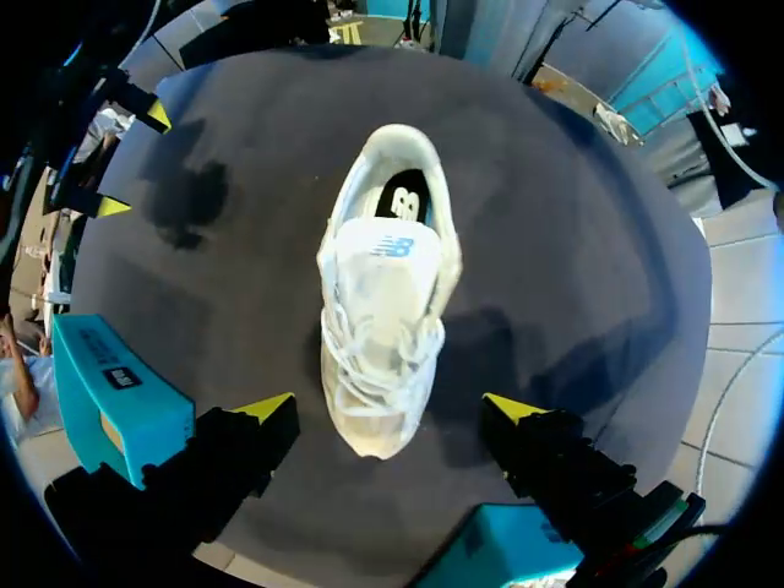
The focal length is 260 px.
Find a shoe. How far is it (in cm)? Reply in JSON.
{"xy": [386, 308], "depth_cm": 17.3}
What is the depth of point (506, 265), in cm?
26.5
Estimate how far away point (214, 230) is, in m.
0.28
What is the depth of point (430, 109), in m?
0.28
